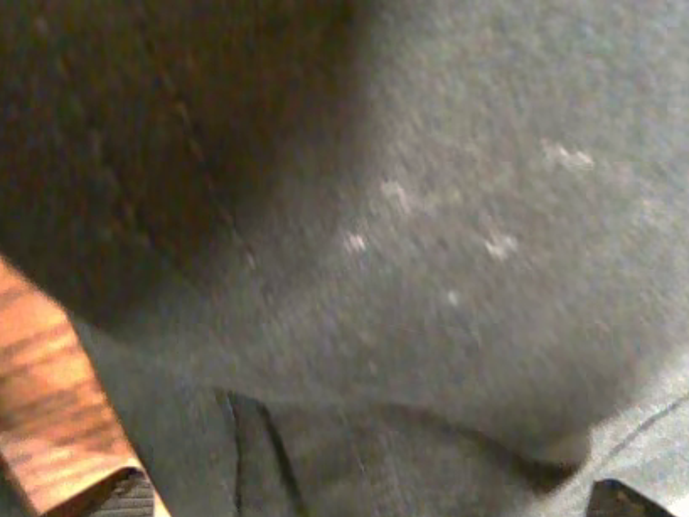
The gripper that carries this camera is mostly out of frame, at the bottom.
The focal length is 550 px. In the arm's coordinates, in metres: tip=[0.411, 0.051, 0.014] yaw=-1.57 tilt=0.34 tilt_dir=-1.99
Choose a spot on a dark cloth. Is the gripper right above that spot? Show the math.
Dark cloth: pixel (465, 250)
Spot straight below the gripper: (338, 420)
Error right in the picture ≈ 0.025 m
Error up in the picture ≈ 0.034 m
Picture right, in the arm's axes = (cos(yaw), sin(yaw)) = (cos(-1.57), sin(-1.57)) = (0.001, -1.000)
Picture up, in the arm's axes = (-sin(yaw), cos(yaw)) = (1.000, 0.001)
Move = error right × picture right + error up × picture up = 0.025 × (0.001, -1.000) + 0.034 × (1.000, 0.001) = (0.034, -0.025) m
Goal = tip + move = (0.411, 0.051) + (0.034, -0.025) = (0.445, 0.026) m
Length of the move = √(0.034² + (-0.025)²) = 0.042 m
Lined up (within 0.02 m)? 0.042 ≥ 0.02, so no
